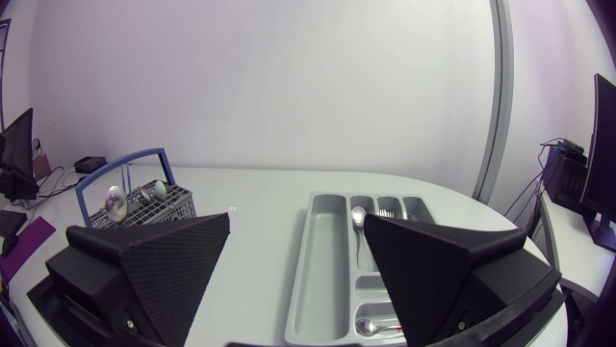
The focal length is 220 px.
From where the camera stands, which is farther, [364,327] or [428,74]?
[428,74]

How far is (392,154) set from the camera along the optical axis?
0.760 metres

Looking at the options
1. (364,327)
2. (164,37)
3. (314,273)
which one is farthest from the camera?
(164,37)

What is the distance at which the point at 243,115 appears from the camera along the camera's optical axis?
29.35 inches

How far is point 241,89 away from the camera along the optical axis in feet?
2.331

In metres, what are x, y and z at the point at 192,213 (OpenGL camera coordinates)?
(-0.208, -0.100, -0.386)

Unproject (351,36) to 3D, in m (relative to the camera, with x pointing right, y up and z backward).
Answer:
(0.172, 0.412, -0.616)

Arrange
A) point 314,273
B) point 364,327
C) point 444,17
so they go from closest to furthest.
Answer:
point 364,327
point 314,273
point 444,17

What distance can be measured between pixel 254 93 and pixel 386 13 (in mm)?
541

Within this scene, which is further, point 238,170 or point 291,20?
point 238,170

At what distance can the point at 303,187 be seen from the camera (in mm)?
671

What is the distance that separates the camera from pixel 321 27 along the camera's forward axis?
61.3cm

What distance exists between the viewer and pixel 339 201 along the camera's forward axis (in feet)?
1.671

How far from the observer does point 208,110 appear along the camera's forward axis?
745 mm

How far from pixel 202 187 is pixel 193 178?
0.085 meters

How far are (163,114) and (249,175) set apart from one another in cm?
45.8

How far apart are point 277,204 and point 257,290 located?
27.7 cm

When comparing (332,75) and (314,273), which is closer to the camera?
(314,273)

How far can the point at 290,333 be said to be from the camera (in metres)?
0.215

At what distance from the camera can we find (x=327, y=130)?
746mm

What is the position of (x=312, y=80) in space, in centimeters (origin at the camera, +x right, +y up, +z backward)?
(4.3, 26.9, -68.5)

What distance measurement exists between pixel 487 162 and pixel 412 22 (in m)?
0.531

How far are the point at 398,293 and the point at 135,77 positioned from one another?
107.0 centimetres
